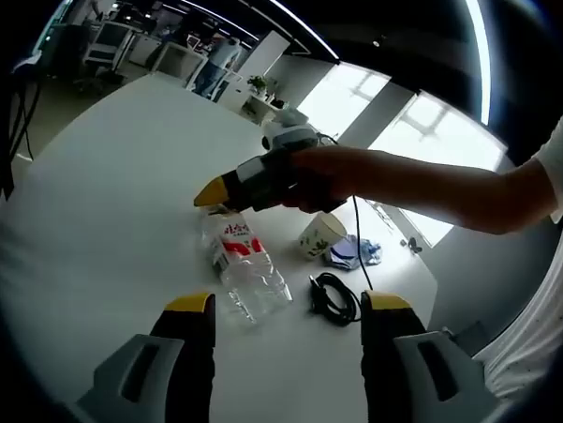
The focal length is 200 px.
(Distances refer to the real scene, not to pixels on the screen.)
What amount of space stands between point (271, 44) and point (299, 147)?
20.104 ft

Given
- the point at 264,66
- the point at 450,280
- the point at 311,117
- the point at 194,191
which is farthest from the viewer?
the point at 264,66

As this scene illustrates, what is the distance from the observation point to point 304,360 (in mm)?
186

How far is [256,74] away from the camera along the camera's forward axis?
4.79 m

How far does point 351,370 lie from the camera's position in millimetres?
203

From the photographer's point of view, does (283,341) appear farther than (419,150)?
No

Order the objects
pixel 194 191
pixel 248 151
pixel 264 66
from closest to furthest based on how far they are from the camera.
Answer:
pixel 194 191 → pixel 248 151 → pixel 264 66

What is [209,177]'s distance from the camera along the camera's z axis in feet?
1.14

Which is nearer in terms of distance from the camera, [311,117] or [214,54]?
[214,54]

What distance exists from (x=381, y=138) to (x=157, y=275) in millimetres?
3259

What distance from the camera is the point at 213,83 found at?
7.024 ft

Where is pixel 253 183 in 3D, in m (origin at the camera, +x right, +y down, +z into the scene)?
(-0.033, -0.033, 0.227)

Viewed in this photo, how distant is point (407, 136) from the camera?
2.36m

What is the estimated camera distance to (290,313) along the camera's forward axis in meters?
0.24

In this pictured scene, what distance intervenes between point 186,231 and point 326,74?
5031 millimetres

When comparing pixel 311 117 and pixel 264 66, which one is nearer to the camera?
pixel 311 117

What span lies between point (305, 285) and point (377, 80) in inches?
161.25

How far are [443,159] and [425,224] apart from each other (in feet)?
3.04

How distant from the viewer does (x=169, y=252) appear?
0.19 metres

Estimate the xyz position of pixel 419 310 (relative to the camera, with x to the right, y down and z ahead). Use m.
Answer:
(0.511, 0.377, 0.537)

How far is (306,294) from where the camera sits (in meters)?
0.28

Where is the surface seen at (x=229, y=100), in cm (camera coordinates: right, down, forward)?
(-80.7, -169.4, 263.1)

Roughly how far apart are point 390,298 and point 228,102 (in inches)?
126.21
